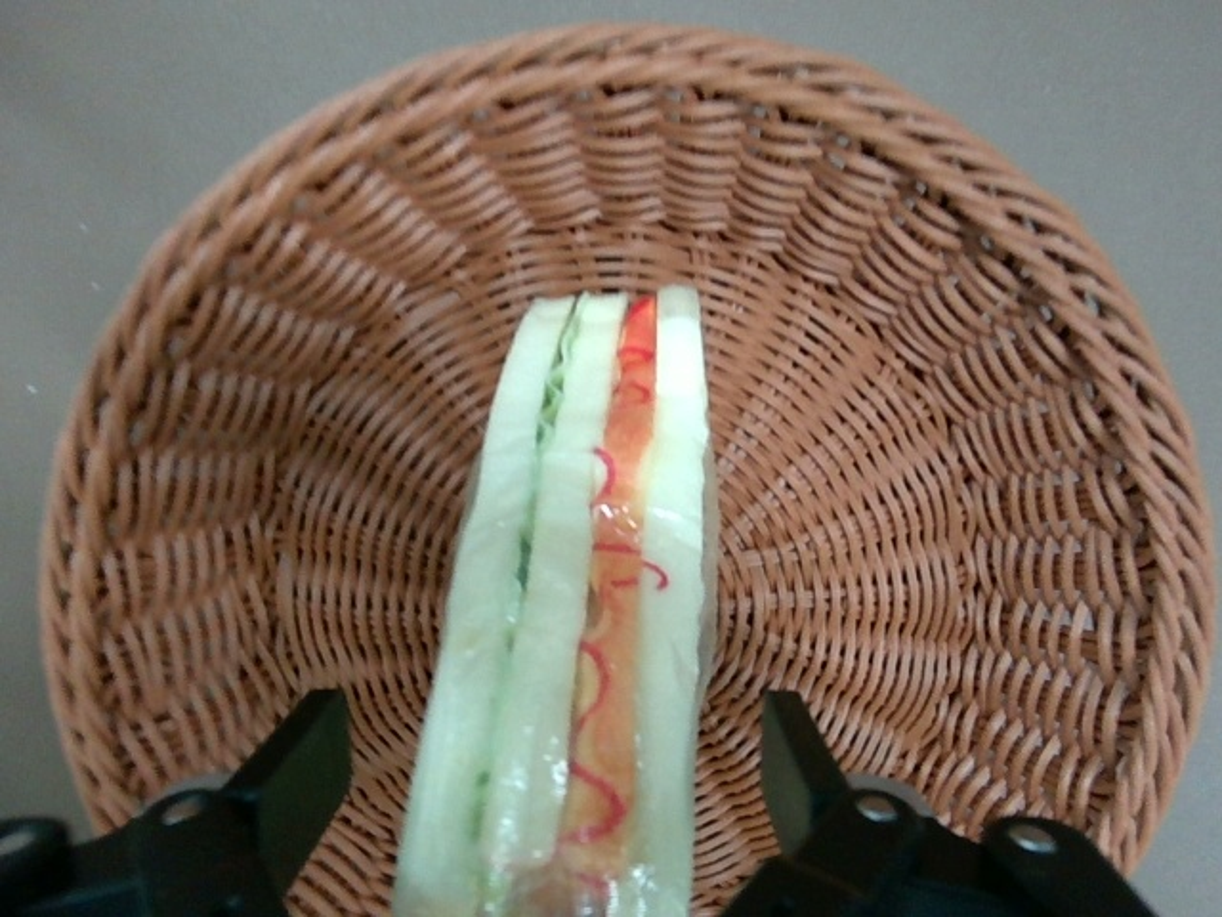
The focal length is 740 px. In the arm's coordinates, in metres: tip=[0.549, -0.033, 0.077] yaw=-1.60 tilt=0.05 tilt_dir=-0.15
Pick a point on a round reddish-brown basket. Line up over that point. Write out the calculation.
Round reddish-brown basket: pixel (965, 526)
Spot straight below the gripper: (561, 705)
Offset right in the picture ≈ 0.118 m
Offset up in the picture ≈ 0.026 m
Picture right, in the arm's axes = (cos(yaw), sin(yaw)) = (cos(-1.60), sin(-1.60)) = (-0.029, -1.000)
Picture up, in the arm's axes = (-sin(yaw), cos(yaw)) = (1.000, -0.029)
Move = offset right × picture right + offset up × picture up = 0.118 × (-0.029, -1.000) + 0.026 × (1.000, -0.029) = (0.023, -0.119) m
New position = tip + move = (0.549, -0.033) + (0.023, -0.119) = (0.572, -0.152) m
Distance to move = √(0.023² + (-0.119)²) = 0.121 m
Lined up to begin with (within 0.02 m)? 0.121 ≥ 0.02, so no
